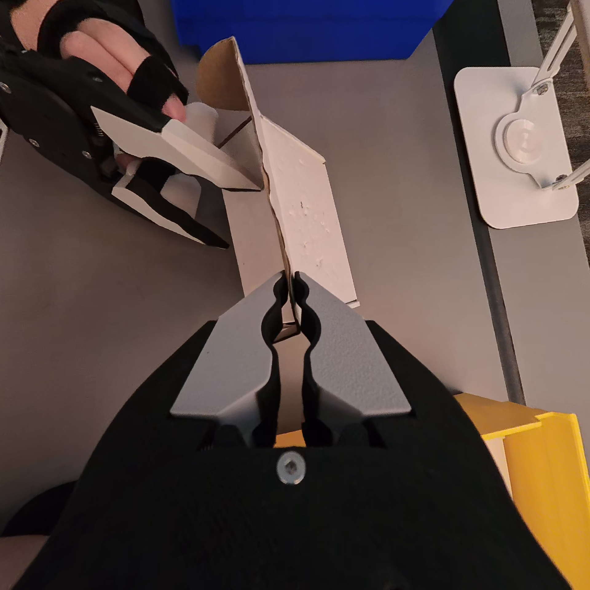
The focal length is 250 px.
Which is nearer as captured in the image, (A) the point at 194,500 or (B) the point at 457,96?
(A) the point at 194,500

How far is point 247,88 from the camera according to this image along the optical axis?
0.438ft

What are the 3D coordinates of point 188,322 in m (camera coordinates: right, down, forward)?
(-0.112, 0.029, 0.260)

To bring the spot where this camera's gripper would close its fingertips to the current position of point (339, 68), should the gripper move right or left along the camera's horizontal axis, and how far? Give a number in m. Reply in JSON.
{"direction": "right", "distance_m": 0.057}

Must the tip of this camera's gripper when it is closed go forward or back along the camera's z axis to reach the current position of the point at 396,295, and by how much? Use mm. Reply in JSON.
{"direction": "forward", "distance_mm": 149}

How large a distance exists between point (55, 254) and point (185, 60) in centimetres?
25.2

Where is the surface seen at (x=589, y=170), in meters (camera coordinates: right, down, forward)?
(0.332, -0.141, 0.279)

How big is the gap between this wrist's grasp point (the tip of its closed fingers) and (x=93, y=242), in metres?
0.227

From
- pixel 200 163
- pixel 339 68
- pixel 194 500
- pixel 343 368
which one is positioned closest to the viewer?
pixel 194 500

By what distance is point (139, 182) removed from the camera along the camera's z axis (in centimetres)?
19.8

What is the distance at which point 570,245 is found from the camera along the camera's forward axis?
35.3 centimetres

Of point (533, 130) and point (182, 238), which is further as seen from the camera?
point (533, 130)

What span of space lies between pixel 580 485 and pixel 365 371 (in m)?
0.291

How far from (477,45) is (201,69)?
426 mm

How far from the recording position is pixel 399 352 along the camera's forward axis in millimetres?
82

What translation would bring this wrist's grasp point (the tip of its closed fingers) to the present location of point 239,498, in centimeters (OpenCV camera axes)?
(-0.9, 5.1, -10.7)

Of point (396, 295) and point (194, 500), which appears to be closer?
point (194, 500)

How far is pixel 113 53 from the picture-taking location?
0.155 meters

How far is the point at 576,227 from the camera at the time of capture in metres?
0.357

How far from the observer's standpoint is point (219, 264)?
0.884 feet

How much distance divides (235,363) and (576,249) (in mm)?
512

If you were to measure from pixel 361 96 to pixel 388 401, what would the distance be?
376mm

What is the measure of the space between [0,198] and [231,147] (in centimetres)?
24.1

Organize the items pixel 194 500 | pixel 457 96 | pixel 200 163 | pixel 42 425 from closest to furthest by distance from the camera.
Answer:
pixel 194 500, pixel 200 163, pixel 42 425, pixel 457 96

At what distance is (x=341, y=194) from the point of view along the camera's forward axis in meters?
0.299

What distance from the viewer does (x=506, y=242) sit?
13.18 inches

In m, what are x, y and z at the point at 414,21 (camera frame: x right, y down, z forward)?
(0.133, -0.303, 0.275)
